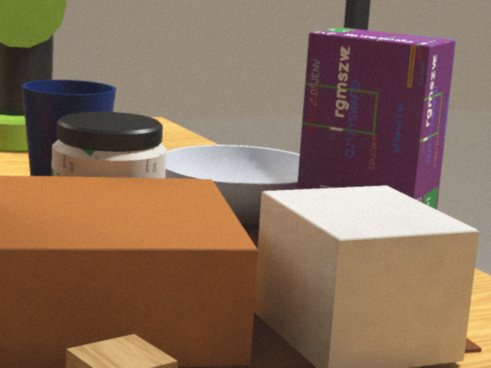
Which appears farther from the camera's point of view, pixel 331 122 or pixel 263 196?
pixel 331 122

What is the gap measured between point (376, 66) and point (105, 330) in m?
0.305

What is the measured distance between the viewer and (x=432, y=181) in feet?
2.686

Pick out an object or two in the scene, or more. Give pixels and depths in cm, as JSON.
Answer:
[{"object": "box", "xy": [364, 277], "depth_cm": 59.6}]

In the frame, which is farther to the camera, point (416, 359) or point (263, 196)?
point (263, 196)

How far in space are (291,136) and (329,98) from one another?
4678mm

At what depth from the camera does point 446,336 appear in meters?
0.629

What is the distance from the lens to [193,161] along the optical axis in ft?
3.182

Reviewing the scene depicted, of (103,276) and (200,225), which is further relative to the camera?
(200,225)

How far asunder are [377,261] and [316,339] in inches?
2.34

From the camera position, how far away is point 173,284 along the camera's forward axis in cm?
59.1

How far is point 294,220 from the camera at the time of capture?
0.635 metres

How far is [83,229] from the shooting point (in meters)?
0.611

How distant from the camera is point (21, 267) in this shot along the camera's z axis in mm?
572

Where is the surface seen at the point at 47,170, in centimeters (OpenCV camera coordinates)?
(-15.7, -1.1, 84.5)

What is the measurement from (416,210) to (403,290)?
0.216ft

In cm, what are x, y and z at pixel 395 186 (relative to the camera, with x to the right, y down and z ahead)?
(11.1, 0.2, 78.8)

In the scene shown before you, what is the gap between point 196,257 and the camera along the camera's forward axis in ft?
1.934
